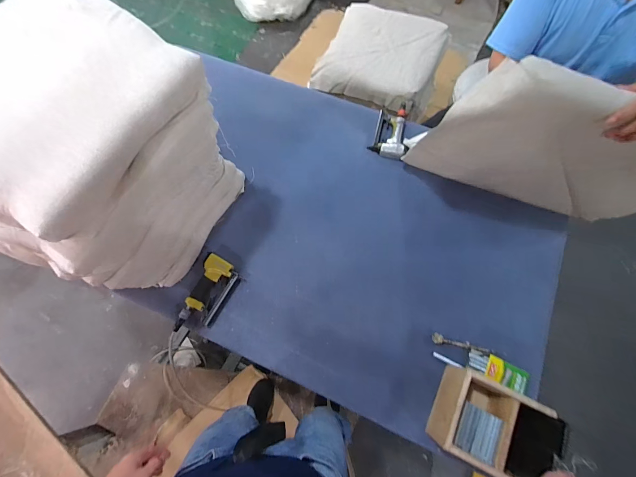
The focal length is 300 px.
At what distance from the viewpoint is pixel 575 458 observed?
140.8 centimetres

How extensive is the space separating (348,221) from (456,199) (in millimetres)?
370

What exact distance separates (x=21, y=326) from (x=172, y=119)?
69.26 inches

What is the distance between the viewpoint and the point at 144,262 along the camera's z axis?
0.81 metres

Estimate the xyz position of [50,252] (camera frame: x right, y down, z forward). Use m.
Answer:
(-0.515, 0.026, 0.582)

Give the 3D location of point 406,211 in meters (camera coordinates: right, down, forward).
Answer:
(0.307, -0.094, 1.047)

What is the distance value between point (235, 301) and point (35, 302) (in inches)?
56.74

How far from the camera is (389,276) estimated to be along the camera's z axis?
3.121 feet

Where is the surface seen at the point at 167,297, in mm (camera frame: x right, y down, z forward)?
(-473, 184, 948)

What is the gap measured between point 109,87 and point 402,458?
1.75 meters

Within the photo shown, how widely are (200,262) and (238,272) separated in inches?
4.74

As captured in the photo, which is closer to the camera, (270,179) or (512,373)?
(512,373)

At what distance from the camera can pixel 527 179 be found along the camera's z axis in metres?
0.91

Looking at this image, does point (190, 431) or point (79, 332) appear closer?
point (190, 431)

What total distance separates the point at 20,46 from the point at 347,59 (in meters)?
1.27

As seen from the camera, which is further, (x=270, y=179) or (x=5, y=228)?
(x=270, y=179)

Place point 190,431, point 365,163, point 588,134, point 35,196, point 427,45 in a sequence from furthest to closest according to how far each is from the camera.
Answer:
1. point 427,45
2. point 190,431
3. point 365,163
4. point 588,134
5. point 35,196

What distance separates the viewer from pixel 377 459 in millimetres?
1422

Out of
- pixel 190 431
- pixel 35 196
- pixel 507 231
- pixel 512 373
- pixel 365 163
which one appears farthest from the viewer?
pixel 190 431

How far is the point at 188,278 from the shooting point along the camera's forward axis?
956 millimetres

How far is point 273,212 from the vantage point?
3.465 feet

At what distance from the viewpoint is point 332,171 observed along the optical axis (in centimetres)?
107.3

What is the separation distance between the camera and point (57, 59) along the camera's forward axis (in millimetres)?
571
